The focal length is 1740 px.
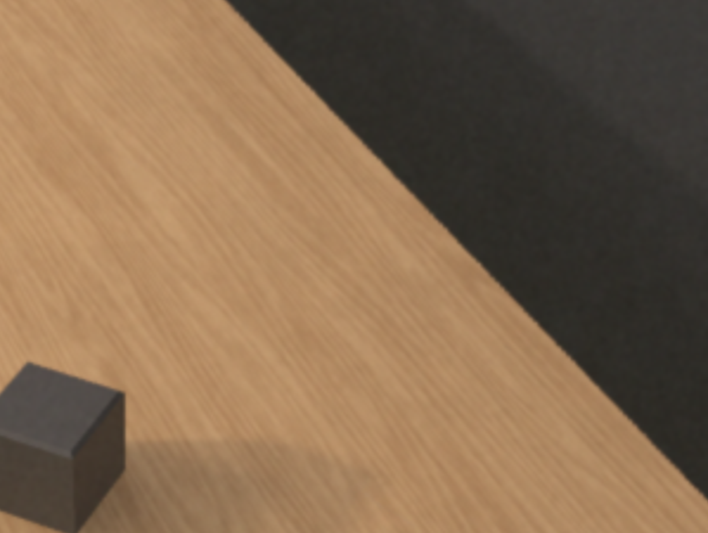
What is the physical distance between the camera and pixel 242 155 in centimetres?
68.0

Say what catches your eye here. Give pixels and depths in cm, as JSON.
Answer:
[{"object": "block", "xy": [50, 448], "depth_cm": 48.4}]

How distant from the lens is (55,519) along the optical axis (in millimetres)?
498

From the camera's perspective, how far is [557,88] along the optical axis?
0.922 metres

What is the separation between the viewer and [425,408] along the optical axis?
1.843ft
